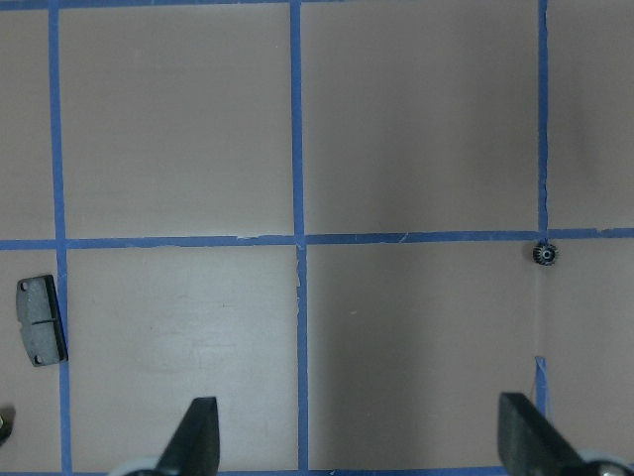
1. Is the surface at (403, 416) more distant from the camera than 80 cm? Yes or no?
No.
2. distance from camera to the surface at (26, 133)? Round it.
46 cm.
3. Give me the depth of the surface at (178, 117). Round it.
46 cm.
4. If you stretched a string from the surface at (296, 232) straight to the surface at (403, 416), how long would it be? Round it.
22 cm.
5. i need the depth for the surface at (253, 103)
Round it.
46 cm.
